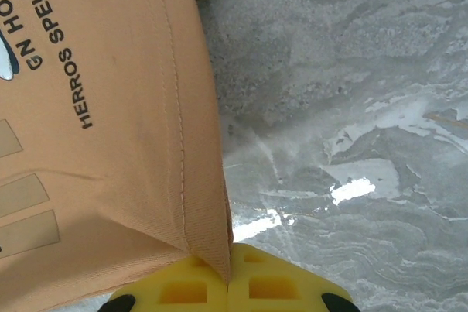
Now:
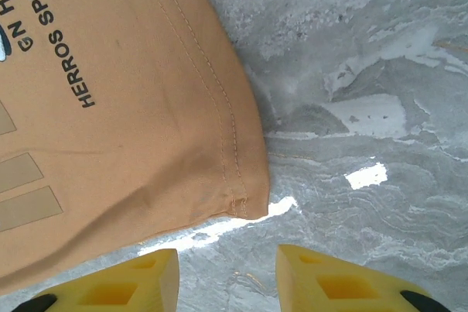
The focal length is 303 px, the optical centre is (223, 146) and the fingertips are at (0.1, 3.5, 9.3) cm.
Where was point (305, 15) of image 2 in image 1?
[307, 86]
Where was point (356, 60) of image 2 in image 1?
[354, 128]
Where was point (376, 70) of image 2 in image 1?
[372, 137]
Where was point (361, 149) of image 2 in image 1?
[357, 208]
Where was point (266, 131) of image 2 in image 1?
[268, 189]
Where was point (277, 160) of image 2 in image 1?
[278, 216]
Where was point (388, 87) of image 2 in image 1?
[383, 153]
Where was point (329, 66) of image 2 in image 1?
[329, 133]
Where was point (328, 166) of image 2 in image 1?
[326, 222]
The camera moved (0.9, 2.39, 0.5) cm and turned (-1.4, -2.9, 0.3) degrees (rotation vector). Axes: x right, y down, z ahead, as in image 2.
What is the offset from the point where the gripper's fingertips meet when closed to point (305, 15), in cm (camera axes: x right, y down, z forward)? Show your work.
In image 1: (307, 86)
Lens distortion: small
With the camera's turn undone = (307, 86) rotated by (1.4, 2.9, -0.3) degrees = (324, 77)
Parallax in y = 77 − 15 = 62 px
Pixels from centre = 77 − 146 = -69 px
Depth = (focal length × move down − pixels from centre × move ahead) / parallax = (303 × 2.39 − (-69) × 0.5) / 62 = (724.17 − (-34.5)) / 62 = 758.67 / 62 = 12.2 cm
Right of the camera = (x − centre x) × depth / focal length = (305 − 223) × 12.2 / 303 = 3.3 cm
Down from the camera = (y − centre y) × depth / focal length = (15 − 146) × 12.2 / 303 = -5.3 cm
Offset = (right, down, depth) − fingertips = (3.3, -5.3, 12.2) − (0.1, 3.5, 9.3) = (3.2, -8.8, 2.9) cm
If I closed now, would that point be between the fingertips? no
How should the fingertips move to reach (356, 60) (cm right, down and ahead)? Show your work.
In image 1: (354, 128)
Lens distortion: small
With the camera's turn undone = (354, 128) rotated by (1.4, 2.9, -0.3) degrees = (373, 119)
Parallax in y = 119 − 60 = 59 px
Pixels from centre = 119 − 146 = -27 px
Depth = (focal length × move down − pixels from centre × move ahead) / parallax = (303 × 2.39 − (-27) × 0.5) / 59 = (724.17 − (-13.5)) / 59 = 737.67 / 59 = 12.5 cm
Right of the camera = (x − centre x) × depth / focal length = (356 − 223) × 12.5 / 303 = 5.5 cm
Down from the camera = (y − centre y) × depth / focal length = (60 − 146) × 12.5 / 303 = -3.5 cm
Offset = (right, down, depth) − fingertips = (5.5, -3.5, 12.5) − (0.1, 3.5, 9.3) = (5.4, -7.0, 3.2) cm
If I closed now, would that point be between the fingertips? no
